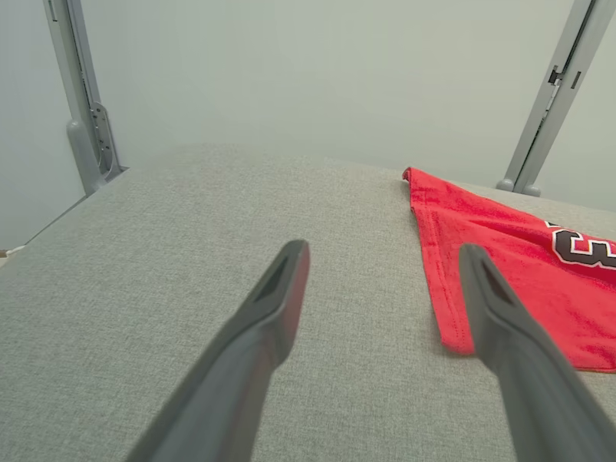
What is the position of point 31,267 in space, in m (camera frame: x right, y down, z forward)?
(-0.223, 0.030, 0.338)

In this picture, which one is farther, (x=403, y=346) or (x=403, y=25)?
(x=403, y=25)

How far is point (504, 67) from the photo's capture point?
69.9 centimetres

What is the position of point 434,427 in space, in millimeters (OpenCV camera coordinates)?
(80, 125, 226)

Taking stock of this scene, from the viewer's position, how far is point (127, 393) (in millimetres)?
245

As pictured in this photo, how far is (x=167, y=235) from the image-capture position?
14.26 inches

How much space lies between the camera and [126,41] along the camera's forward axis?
854mm

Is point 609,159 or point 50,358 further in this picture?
point 609,159

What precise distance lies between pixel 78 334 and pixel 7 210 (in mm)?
561

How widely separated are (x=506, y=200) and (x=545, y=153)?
0.417m

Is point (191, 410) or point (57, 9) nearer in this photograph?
point (191, 410)

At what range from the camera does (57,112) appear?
780 millimetres

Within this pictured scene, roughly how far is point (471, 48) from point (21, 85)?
0.807 metres

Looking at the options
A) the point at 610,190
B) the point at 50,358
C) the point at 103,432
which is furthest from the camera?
the point at 610,190

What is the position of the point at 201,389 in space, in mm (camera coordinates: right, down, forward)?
(-18, 28, 69)

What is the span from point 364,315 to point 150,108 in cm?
83.4

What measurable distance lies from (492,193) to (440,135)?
1.159 ft

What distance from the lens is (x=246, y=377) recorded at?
0.239 feet

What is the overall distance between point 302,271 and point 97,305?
0.254 m

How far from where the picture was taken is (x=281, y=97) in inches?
33.25

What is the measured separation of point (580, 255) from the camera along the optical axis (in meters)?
0.318

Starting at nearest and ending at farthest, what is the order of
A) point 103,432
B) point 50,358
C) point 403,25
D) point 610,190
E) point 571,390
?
point 571,390
point 103,432
point 50,358
point 403,25
point 610,190

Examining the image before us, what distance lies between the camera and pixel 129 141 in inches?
39.10
